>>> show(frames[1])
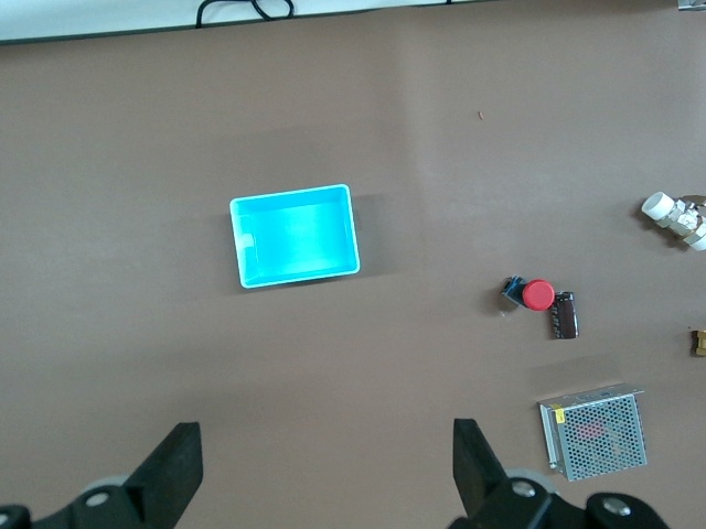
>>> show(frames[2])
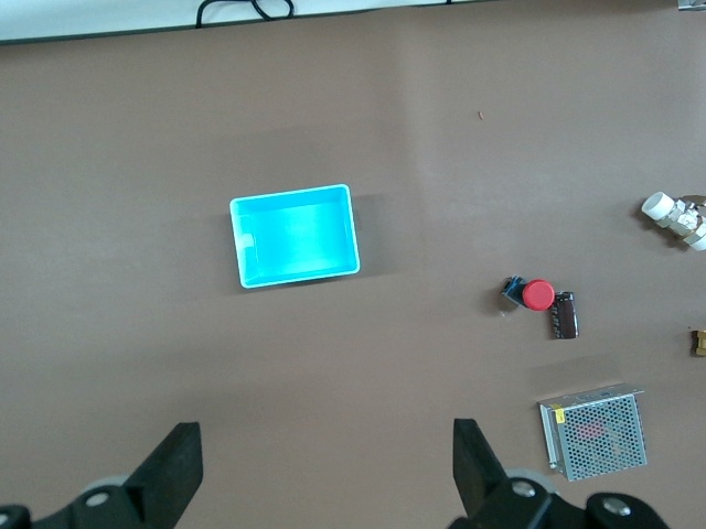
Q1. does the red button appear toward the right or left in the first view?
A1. right

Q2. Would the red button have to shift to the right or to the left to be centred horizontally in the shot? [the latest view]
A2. left

